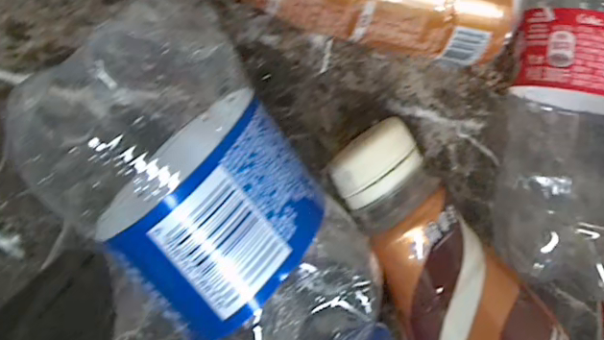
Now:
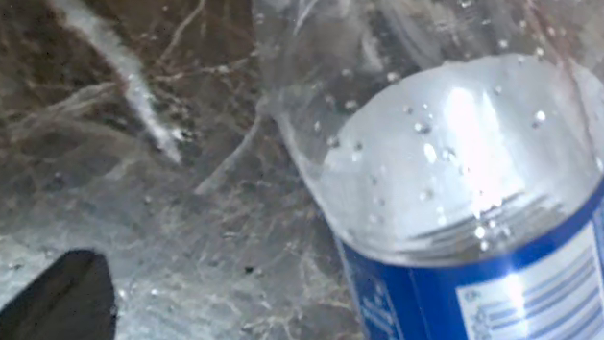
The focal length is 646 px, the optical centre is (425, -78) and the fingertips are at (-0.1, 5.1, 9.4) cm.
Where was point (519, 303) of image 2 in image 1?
[188, 222]
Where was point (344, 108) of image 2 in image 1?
[66, 171]
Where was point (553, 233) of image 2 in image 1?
[191, 178]
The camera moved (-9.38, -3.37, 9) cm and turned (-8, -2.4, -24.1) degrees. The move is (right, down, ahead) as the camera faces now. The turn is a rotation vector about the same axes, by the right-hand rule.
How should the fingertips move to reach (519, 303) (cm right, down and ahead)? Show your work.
In image 1: (188, 222)
Lens distortion: small
With the camera's turn undone = (188, 222) rotated by (8, 2.4, 24.1) degrees = (149, 9)
Shift in x = 149 - 519 = -370 px
Pixels from centre = 149 - 425 = -276 px
Depth = (focal length * move right - pixels from centre * move ahead) / shift = (646 * (-9.38) - (-276) * 9) / (-370) = (-6059.48 - (-2484)) / (-370) = -3575.48 / (-370) = 9.7 cm
Right of the camera ≈ 1.4 cm
Down from the camera ≈ 5.3 cm
From the fingertips = (right, down, depth) - fingertips = (1.4, 5.3, 9.7) - (-0.1, 5.1, 9.4) = (1.5, 0.2, 0.3) cm
Would closing now pinch that exact spot? yes
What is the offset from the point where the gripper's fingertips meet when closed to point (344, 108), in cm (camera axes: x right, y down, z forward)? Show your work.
In image 1: (66, 171)
Lens distortion: small
With the camera's turn undone = (66, 171) rotated by (8, 2.4, 24.1) degrees = (61, -82)
Shift in x = 61 - 344 = -283 px
Pixels from centre = 61 - 425 = -364 px
Depth = (focal length * move right - pixels from centre * move ahead) / shift = (646 * (-9.38) - (-364) * 9) / (-283) = (-6059.48 - (-3276)) / (-283) = -2783.48 / (-283) = 9.8 cm
Right of the camera ≈ -1.2 cm
Down from the camera ≈ 2.6 cm
From the fingertips = (right, down, depth) - fingertips = (-1.2, 2.6, 9.8) - (-0.1, 5.1, 9.4) = (-1.1, -2.5, 0.4) cm
Would closing now pinch that exact spot? no
